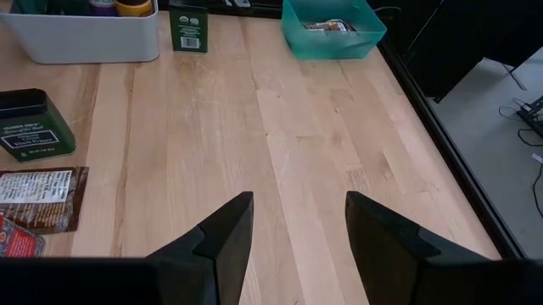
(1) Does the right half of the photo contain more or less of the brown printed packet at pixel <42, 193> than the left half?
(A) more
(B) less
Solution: B
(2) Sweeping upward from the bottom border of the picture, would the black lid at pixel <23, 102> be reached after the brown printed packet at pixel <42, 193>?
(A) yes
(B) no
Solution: A
